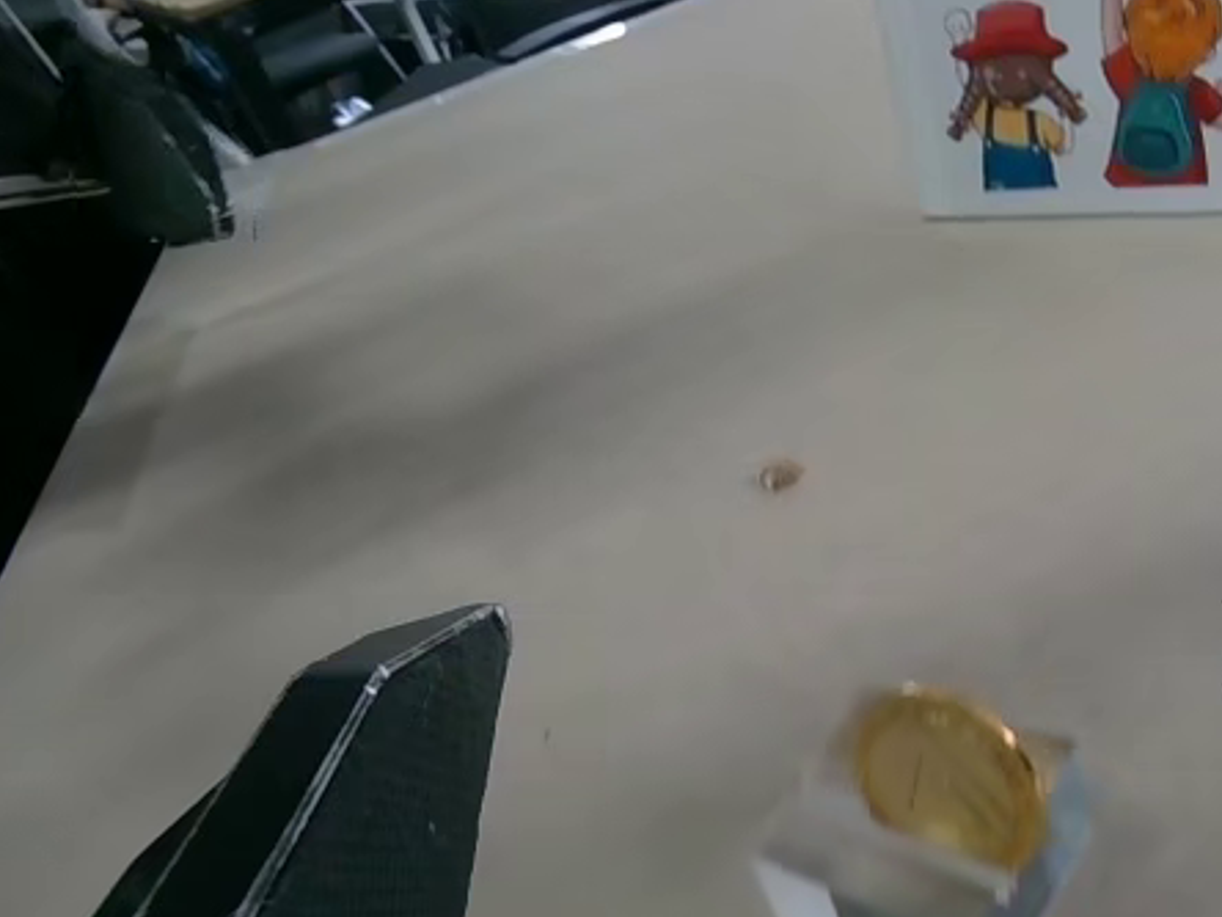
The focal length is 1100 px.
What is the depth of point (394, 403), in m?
0.301
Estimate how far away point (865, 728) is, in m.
0.136
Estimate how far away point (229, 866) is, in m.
0.063
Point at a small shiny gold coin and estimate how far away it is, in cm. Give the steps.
Location: (942, 772)
Opposite edges: (853, 736), (1044, 806)
Apparent span = sqrt((1044 - 853)**2 + (806 - 736)**2) = 203 px
True span ~ 2.5 cm
Distance = focal length * true span / apparent span = 1100 * 2.5 / 203 = 13.5 cm
